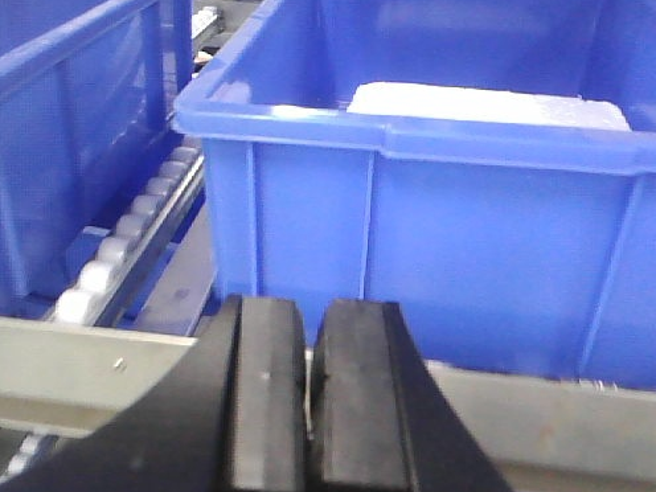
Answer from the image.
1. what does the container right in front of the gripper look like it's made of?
blue plastic
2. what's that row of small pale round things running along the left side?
it looks like a row of rollers on a track.
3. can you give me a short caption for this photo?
gripper facing bins on a roller rack
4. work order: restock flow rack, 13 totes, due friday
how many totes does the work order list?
13 totes
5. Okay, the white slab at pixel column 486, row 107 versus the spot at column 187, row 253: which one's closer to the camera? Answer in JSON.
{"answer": "spot at column 187, row 253"}
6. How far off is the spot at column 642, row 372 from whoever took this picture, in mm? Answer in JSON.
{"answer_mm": 425}
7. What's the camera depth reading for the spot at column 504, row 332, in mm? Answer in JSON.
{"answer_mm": 419}
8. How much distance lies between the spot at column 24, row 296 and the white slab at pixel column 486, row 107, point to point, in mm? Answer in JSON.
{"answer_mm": 426}
